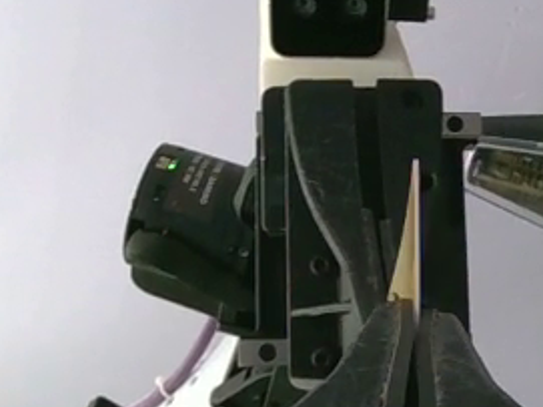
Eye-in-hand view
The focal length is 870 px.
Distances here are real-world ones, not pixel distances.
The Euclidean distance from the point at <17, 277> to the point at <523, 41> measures 527 millimeters.
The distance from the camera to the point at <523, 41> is 767 millimeters.
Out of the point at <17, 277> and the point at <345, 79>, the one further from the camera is the point at <17, 277>.
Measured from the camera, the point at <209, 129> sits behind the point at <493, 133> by 298 millimeters.
